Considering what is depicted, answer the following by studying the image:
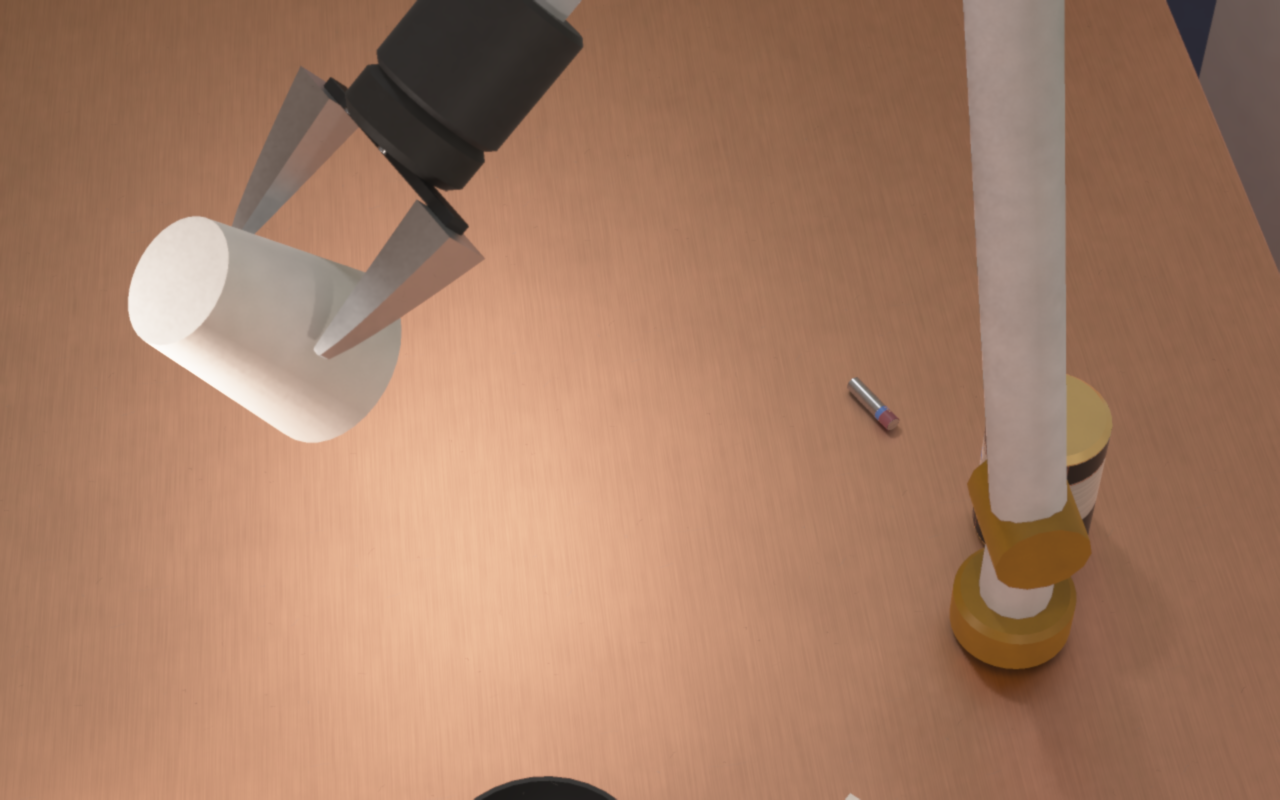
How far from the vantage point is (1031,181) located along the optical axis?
1.00 meters

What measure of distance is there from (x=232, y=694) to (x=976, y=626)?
1.481ft

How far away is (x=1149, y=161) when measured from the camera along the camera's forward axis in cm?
158.1

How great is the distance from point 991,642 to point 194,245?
563 millimetres

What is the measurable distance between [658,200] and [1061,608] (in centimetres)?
45.5

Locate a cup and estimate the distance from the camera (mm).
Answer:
(259, 326), 963 mm

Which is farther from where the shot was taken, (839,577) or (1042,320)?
(839,577)

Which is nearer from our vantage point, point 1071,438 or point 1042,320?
point 1042,320

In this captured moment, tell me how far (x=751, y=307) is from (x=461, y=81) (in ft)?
1.90

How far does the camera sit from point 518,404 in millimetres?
1450

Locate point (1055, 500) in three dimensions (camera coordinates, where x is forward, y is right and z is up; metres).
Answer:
(1.205, 0.232, -0.056)

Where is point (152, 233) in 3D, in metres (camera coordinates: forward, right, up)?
(1.562, -0.353, 0.121)

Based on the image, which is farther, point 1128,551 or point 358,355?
point 1128,551

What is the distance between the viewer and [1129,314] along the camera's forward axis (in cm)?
148.6

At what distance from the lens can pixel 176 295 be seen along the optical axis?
0.96m

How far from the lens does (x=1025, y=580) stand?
4.067 feet

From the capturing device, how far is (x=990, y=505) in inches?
48.58

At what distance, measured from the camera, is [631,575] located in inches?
53.48
